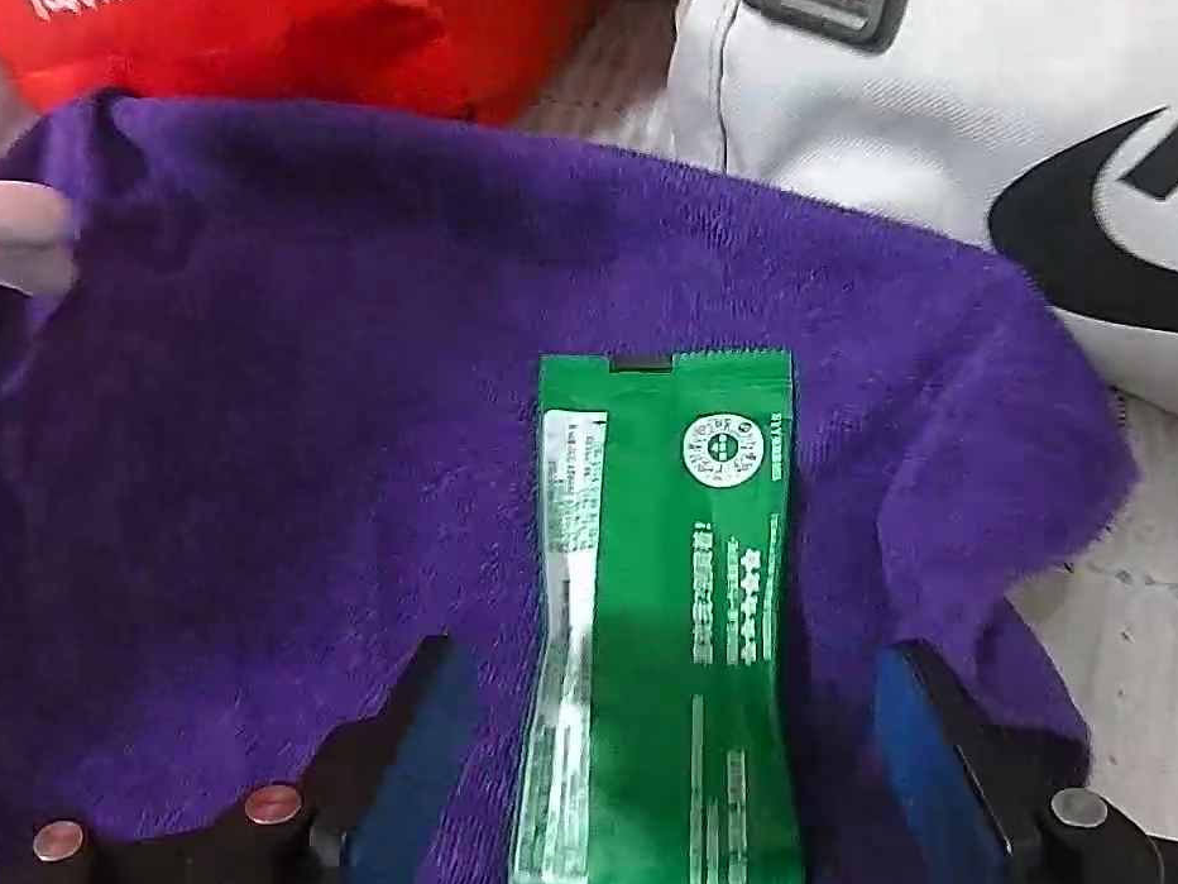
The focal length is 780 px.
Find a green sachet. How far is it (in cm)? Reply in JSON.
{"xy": [656, 832], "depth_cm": 13.0}
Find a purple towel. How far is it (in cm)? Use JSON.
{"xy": [108, 582], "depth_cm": 15.8}
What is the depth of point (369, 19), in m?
0.159
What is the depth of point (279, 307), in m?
0.189
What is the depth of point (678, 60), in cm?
16.7
